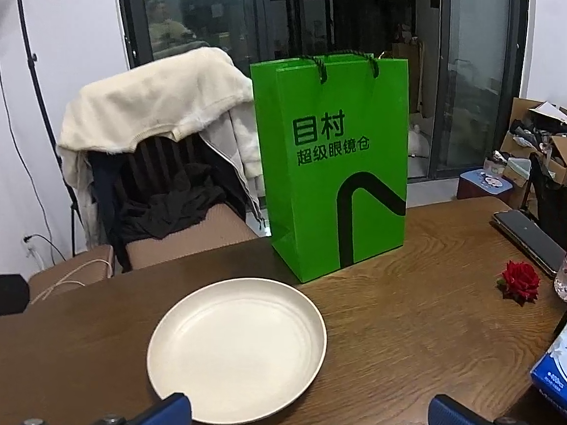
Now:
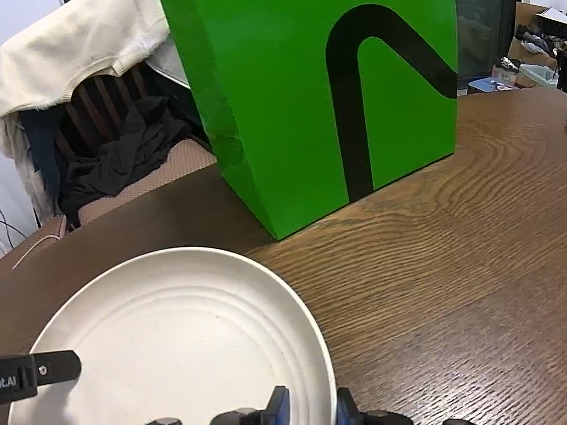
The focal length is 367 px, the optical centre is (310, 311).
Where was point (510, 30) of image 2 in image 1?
[505, 124]
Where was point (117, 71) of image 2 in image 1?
[175, 137]
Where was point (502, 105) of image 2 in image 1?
[446, 212]
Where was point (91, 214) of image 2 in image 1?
[142, 250]
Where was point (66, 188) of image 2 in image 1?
[118, 224]
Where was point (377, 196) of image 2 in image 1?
[355, 266]
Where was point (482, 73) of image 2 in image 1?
[476, 164]
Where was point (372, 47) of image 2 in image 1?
[360, 192]
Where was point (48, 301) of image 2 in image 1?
[160, 296]
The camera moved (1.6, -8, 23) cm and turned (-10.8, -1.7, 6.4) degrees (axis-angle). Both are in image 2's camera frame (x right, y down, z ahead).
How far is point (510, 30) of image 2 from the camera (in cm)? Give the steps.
Match in image 1: (505, 124)
Lens distortion: too large to triangulate
Depth ~ 147.4 cm
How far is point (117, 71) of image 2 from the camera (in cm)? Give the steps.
Match in image 1: (175, 137)
Lens distortion: too large to triangulate
Depth ~ 67.3 cm
